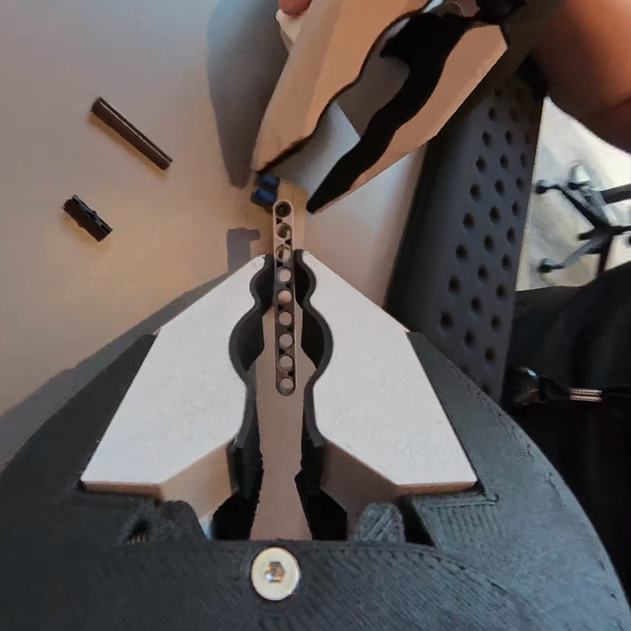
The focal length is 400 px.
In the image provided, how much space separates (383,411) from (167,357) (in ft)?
0.15

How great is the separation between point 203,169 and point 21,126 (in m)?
0.06

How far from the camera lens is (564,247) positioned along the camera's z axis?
213.8cm

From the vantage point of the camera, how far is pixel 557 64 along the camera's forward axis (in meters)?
0.31

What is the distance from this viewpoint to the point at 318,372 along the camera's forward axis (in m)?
0.09

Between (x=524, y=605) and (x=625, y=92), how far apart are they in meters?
0.40

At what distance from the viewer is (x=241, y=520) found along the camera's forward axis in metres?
0.16

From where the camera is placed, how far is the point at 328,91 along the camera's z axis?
0.14 metres

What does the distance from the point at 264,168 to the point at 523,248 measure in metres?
1.97

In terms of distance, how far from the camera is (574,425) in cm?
27.8

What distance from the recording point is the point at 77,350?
0.13 meters

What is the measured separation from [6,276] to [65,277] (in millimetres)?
16

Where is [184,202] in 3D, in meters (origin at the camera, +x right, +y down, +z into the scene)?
(-0.052, -0.044, 0.151)

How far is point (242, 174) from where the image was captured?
168mm

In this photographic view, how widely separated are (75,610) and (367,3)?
0.540 ft

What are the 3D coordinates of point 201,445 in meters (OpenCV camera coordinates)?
(-0.020, 0.022, 0.070)

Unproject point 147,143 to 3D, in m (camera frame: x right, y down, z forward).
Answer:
(-0.062, -0.063, 0.138)

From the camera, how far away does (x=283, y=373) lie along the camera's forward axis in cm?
15.0
